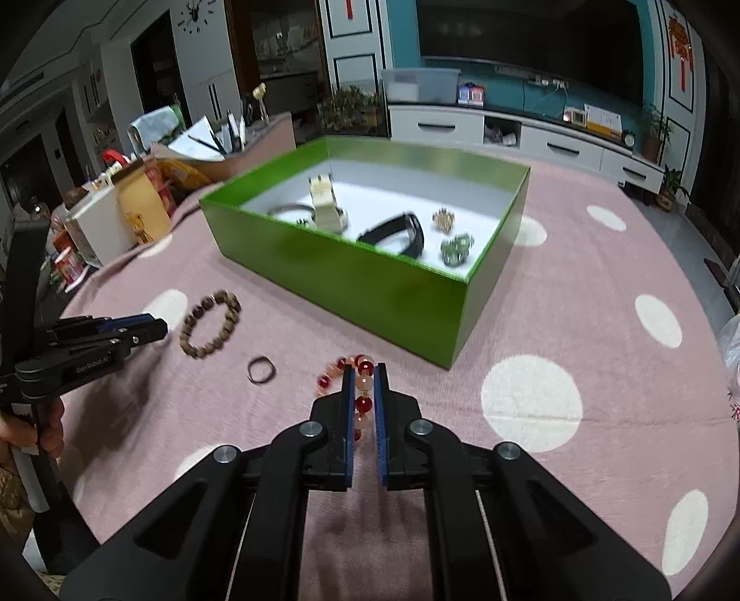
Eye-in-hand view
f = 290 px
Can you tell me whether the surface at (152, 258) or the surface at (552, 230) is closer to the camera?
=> the surface at (552, 230)
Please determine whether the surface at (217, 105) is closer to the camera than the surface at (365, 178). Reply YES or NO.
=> NO
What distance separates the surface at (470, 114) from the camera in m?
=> 1.368 metres
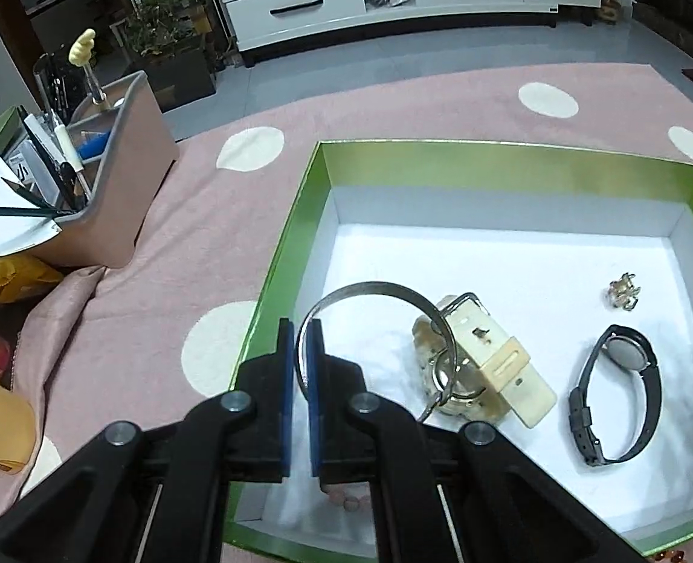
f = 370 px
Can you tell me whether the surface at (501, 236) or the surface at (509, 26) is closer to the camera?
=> the surface at (501, 236)
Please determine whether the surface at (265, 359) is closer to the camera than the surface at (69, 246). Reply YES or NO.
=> YES
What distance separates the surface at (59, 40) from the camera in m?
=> 1.732 metres
